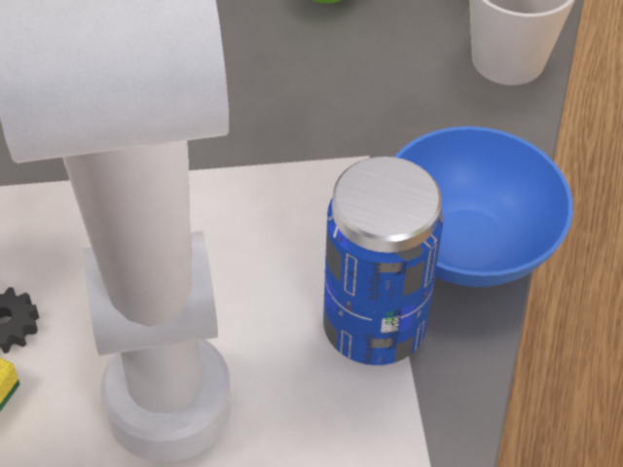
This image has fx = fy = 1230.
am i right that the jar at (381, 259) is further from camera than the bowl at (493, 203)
No.
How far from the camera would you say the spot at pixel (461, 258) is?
0.870 metres.
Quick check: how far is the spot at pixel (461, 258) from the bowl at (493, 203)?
0.055 metres.
